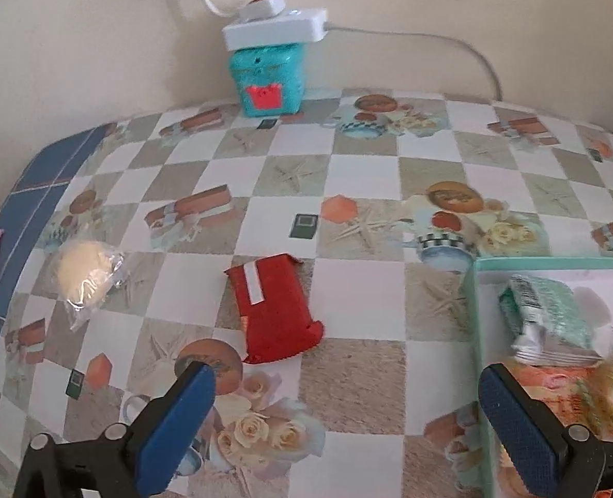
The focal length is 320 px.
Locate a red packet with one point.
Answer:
(274, 315)

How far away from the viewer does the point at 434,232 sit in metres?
0.240

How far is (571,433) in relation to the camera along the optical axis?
5.0 cm

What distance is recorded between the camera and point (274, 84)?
1.078 ft

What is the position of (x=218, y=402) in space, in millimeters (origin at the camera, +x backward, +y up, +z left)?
(-186, -98, 60)

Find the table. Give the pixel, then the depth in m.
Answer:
(365,465), 0.152 m

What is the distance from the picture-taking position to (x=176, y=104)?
1.439ft

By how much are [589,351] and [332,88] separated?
1.356 ft

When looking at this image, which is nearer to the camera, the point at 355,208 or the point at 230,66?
the point at 355,208

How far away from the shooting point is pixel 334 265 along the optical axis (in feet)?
0.769

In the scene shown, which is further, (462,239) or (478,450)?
(462,239)

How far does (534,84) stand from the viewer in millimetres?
319

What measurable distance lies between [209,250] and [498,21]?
1.399 feet

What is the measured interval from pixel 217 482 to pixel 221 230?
7.77 inches

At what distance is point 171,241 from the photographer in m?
0.272

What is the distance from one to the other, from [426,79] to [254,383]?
406 mm

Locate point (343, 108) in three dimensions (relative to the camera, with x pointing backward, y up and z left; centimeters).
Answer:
(-36.2, 17.2, -4.2)

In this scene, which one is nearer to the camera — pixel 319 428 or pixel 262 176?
pixel 319 428

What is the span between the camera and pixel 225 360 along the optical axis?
20.2 centimetres
